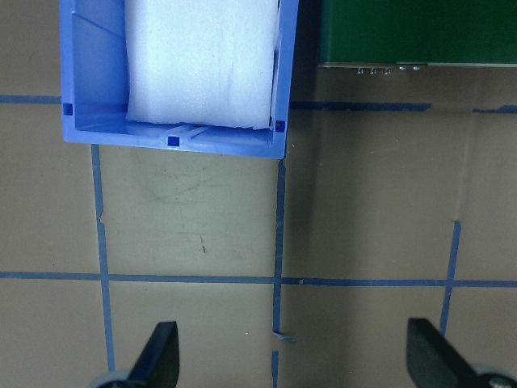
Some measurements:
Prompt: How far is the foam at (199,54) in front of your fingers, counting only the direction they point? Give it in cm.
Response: It's 28.2 centimetres.

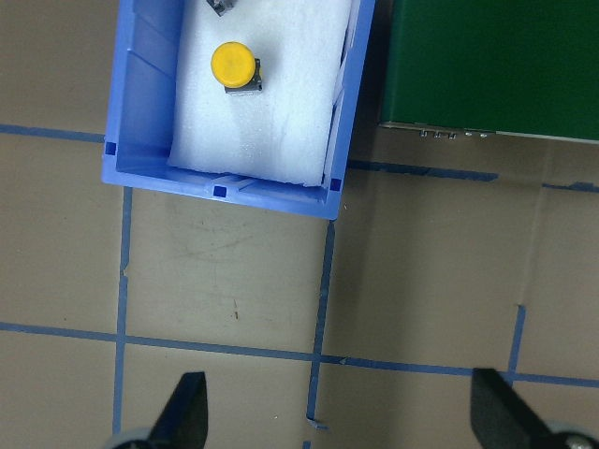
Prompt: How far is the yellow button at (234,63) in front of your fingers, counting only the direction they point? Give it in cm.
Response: It's 23.6 centimetres.

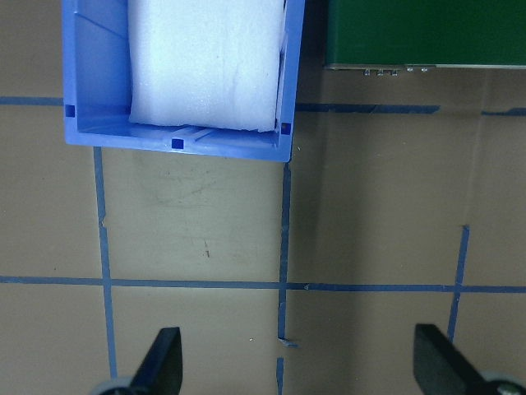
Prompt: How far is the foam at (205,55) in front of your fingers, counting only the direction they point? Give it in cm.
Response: It's 28.2 centimetres.

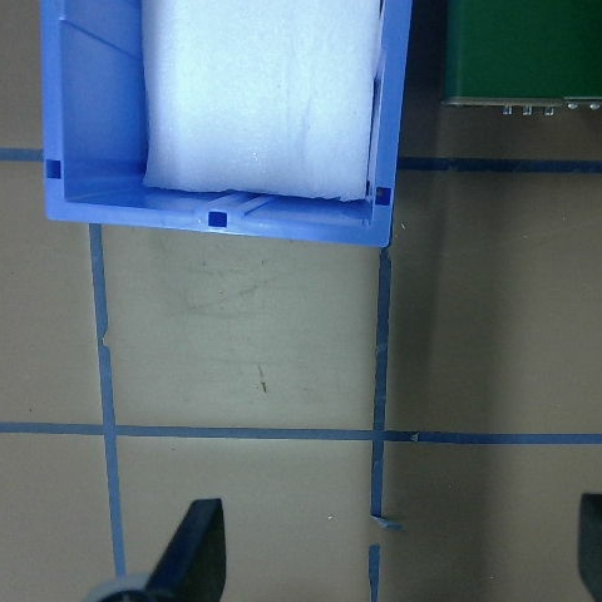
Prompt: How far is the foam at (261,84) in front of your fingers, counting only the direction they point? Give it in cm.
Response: It's 28.2 centimetres.

